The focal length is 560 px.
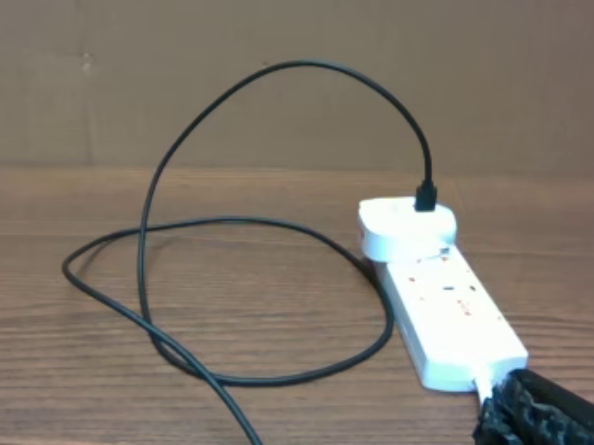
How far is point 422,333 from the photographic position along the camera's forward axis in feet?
1.197

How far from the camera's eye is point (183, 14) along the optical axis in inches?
21.80

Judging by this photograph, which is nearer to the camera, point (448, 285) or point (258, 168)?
point (448, 285)

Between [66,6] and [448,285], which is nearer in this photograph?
[448,285]

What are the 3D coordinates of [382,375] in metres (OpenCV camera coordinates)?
(0.051, 0.094, 0.363)

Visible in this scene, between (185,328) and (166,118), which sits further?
(166,118)

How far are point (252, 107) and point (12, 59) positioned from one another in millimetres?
264

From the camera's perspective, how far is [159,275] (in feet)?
1.446

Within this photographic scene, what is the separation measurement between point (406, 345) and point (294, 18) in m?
0.347

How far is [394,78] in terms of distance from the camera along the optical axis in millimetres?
600

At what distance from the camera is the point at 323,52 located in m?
0.583

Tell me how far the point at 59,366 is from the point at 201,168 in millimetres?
323

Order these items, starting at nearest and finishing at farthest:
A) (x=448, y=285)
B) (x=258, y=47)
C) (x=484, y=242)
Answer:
(x=448, y=285) < (x=484, y=242) < (x=258, y=47)

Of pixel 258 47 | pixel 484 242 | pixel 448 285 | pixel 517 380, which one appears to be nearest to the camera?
pixel 517 380

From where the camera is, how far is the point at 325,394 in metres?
0.346

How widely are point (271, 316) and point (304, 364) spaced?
5.1 cm

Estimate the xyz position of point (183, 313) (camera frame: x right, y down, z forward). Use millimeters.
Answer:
(-82, 65, 402)

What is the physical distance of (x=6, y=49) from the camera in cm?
55.4

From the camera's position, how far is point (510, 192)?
0.615 meters

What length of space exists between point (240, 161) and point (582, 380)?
15.28 inches

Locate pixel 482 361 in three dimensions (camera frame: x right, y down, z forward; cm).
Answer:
(10.7, 8.1, 34.8)

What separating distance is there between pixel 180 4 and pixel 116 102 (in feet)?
0.419

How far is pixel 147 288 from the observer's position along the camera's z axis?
1.392 feet
